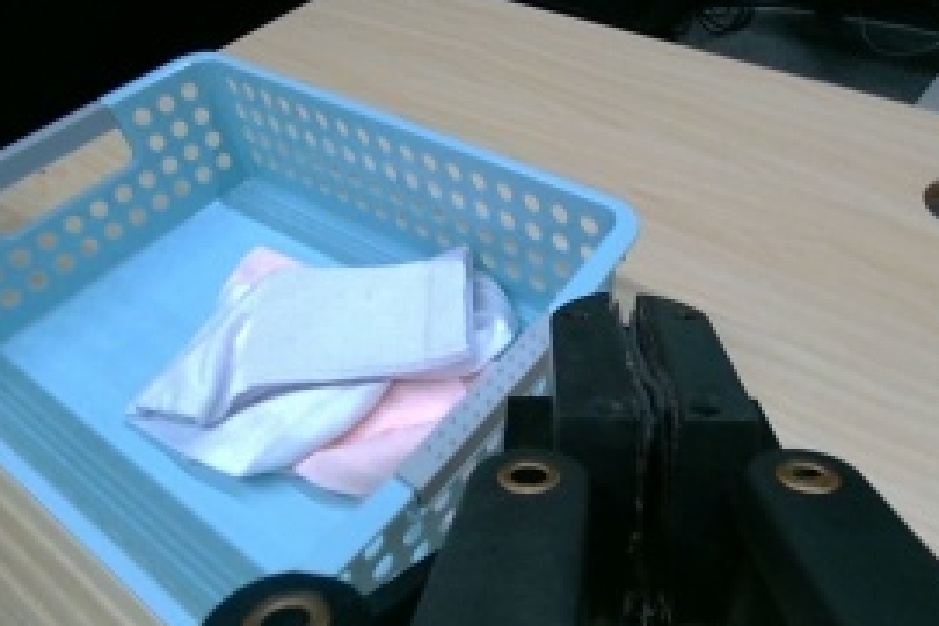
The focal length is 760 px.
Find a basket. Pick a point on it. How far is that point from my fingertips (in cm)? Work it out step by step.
Where the fingertips would meet: pixel (615, 353), depth ≈ 11.2 cm
Basket: pixel (33, 318), depth ≈ 39.3 cm
Ahead = object depth − fingertip depth = 39.3 − 11.2 = 28.1 cm
Right of the fingertips ≈ -28.2 cm
Down from the fingertips ≈ -0.2 cm
Distance = √(ahead² + right² + down²) = √(28.1² + (-28.2)² + (-0.2)²) = 39.8 cm
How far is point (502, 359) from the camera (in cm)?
25.2
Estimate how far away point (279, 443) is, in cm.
31.3
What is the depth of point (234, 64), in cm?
41.2
